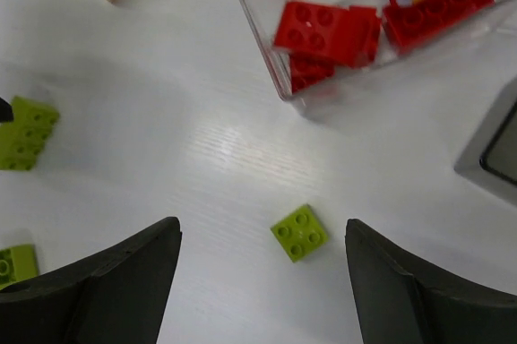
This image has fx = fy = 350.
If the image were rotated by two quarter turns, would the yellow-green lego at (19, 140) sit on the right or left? right
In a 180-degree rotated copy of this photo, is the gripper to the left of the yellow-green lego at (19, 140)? yes
